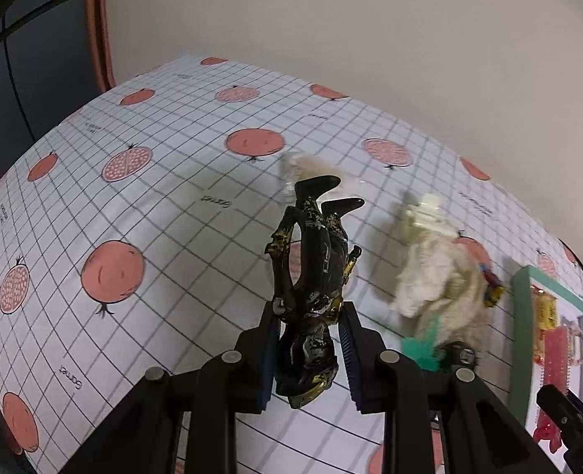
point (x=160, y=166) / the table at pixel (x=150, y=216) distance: 0.07 m.
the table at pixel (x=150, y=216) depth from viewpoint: 0.22 m.
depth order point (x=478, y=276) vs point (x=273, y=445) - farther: Point (x=478, y=276).
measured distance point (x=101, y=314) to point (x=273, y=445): 0.17 m.
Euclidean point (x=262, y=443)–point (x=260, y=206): 0.20 m.
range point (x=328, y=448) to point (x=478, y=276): 0.18 m.
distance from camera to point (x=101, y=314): 0.16 m.
